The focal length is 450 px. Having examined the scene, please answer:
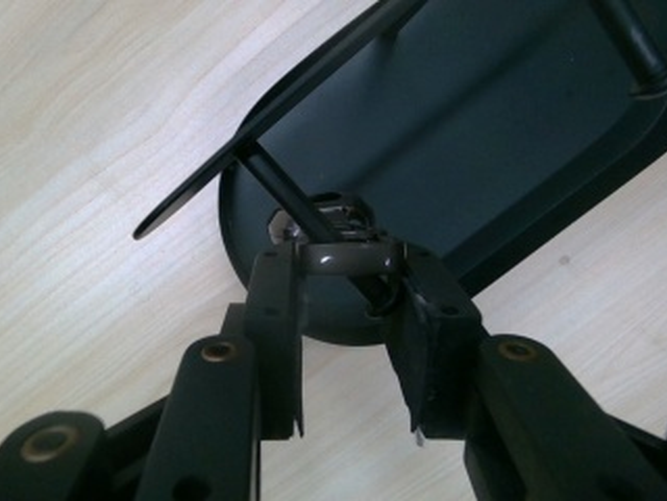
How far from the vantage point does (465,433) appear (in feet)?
0.27

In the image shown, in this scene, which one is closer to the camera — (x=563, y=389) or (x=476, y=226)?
(x=563, y=389)

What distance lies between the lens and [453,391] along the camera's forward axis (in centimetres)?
8.1

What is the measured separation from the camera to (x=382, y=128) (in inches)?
10.22

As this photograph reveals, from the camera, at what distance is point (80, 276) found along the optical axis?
0.838ft

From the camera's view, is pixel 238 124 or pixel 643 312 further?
pixel 643 312

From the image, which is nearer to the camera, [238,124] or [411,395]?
[411,395]

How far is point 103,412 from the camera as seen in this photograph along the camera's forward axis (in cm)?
26.8

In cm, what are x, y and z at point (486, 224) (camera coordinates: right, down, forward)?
(9.0, -1.6, 27.6)

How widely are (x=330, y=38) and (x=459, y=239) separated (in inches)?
5.39

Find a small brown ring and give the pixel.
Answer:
(344, 253)

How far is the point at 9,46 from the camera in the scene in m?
0.23

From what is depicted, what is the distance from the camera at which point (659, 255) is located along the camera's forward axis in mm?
292

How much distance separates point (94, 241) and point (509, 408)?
25.2 centimetres

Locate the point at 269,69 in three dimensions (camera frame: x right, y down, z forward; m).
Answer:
(-0.036, -0.101, 0.251)

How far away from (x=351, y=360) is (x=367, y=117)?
144mm

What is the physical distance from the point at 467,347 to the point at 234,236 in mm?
200

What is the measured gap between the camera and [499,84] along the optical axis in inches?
10.37
